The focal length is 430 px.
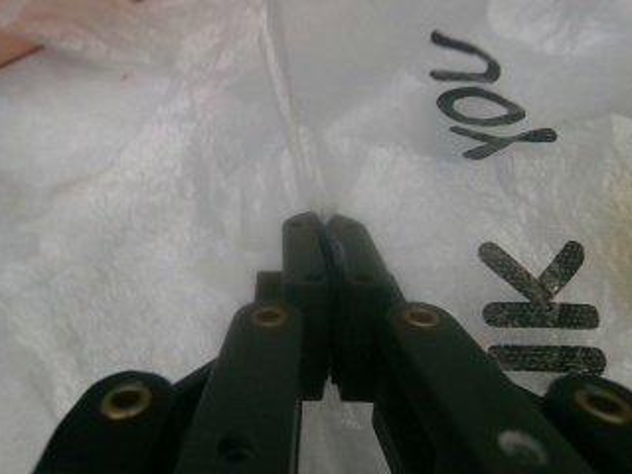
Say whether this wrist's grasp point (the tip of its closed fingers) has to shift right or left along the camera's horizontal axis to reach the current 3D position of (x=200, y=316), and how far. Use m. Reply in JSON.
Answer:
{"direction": "left", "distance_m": 0.033}

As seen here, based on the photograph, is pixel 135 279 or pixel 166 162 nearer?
pixel 135 279

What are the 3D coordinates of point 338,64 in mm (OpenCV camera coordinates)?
(9, -70, 175)

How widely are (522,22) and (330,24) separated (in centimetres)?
8.0

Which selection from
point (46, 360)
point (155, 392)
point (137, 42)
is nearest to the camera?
point (155, 392)

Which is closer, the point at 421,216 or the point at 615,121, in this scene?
the point at 421,216

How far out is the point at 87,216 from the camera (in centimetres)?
13.7

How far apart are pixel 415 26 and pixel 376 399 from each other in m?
0.166

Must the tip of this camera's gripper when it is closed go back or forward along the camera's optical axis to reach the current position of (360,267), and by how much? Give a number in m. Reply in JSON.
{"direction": "back", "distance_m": 0.030}

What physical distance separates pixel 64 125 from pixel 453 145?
0.147 metres

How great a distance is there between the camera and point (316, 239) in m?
0.096

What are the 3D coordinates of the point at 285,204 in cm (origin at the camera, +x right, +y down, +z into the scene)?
(-0.9, -1.0, 12.7)

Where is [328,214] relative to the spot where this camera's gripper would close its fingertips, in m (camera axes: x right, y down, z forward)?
(0.003, -0.013, 0.009)

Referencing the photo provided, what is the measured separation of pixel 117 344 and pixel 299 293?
6.4cm

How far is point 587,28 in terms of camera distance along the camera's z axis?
0.178 m

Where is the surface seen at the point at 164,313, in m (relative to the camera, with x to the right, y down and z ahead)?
(-0.042, 0.021, 0.118)

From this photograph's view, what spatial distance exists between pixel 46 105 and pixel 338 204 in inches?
5.35

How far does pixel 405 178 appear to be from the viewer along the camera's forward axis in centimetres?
13.0

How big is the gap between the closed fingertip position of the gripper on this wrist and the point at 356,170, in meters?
0.036

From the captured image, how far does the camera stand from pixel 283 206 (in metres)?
0.127

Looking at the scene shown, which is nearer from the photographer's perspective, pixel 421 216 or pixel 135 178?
pixel 421 216

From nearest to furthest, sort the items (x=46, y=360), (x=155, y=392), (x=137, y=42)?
(x=155, y=392) → (x=46, y=360) → (x=137, y=42)

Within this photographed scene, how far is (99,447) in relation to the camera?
1.87 inches

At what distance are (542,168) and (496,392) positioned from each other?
0.306 feet

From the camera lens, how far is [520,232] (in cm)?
11.1

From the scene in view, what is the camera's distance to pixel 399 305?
2.94 inches

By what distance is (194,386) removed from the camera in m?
0.064
